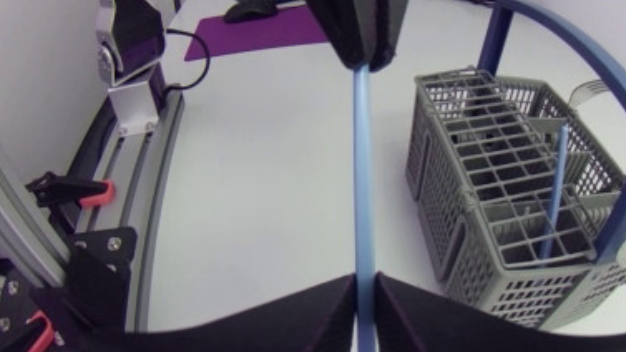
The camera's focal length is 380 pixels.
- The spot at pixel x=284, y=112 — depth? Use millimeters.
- 515 mm.
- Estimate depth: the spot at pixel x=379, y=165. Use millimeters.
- 425 mm.
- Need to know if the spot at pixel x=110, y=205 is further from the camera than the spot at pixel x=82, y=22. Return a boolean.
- False
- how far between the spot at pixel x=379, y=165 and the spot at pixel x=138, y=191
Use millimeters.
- 265 mm.
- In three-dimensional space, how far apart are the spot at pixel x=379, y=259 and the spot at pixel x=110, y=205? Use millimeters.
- 272 mm.
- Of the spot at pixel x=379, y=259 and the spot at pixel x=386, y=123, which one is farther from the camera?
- The spot at pixel x=386, y=123.
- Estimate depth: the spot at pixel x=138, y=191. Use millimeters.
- 359 mm.
